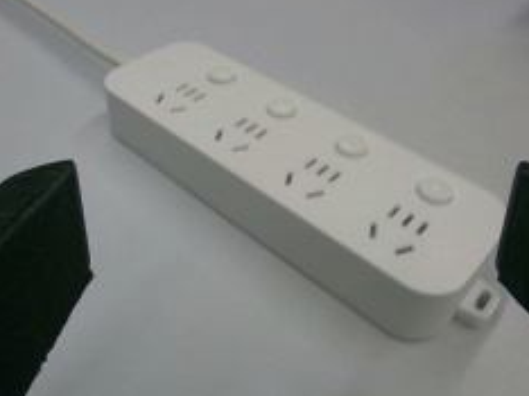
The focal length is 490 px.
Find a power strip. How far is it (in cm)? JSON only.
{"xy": [369, 216], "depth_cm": 19.5}
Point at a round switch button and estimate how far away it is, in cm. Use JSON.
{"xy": [435, 191], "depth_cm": 20.4}
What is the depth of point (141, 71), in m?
0.263
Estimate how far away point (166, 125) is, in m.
0.232
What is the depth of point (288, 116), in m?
0.239
